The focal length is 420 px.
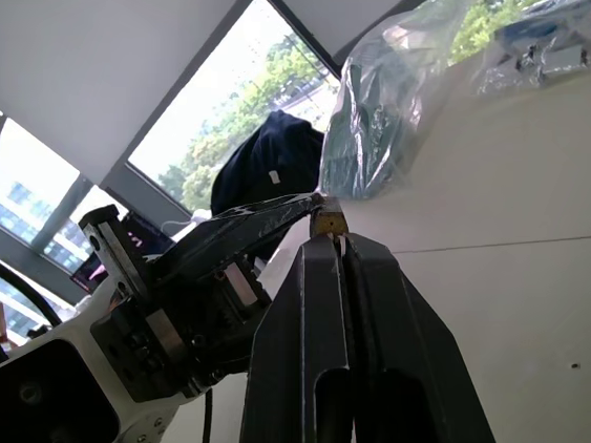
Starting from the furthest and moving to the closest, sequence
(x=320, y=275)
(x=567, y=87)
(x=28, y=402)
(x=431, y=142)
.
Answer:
(x=431, y=142), (x=567, y=87), (x=28, y=402), (x=320, y=275)

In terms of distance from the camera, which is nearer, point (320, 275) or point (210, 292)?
point (320, 275)

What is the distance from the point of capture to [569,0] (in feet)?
1.285

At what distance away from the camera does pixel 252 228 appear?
0.122 metres

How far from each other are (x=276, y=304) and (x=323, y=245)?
0.85 inches

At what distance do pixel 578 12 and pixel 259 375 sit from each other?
0.463m

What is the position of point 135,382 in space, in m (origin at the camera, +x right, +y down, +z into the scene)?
(-0.055, 0.056, 0.144)

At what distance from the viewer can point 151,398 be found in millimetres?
146

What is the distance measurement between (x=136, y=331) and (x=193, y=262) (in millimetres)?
32

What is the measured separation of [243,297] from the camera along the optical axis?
0.158 m

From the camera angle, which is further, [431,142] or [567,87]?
[431,142]

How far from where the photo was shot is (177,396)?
0.157 metres

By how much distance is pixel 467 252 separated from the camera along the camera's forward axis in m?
0.325

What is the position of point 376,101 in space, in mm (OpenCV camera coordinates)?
(104, -155, 534)

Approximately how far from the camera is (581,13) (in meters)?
0.371

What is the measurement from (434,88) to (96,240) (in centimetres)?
46.5

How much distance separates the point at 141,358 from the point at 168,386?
1.5 centimetres

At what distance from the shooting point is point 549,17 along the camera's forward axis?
1.299 ft

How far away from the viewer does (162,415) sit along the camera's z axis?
0.179 m

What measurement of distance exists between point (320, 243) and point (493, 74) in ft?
1.451

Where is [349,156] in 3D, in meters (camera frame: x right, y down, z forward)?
(0.069, -0.083, 0.537)

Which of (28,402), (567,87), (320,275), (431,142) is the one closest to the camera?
(320,275)

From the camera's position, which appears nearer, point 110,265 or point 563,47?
point 110,265
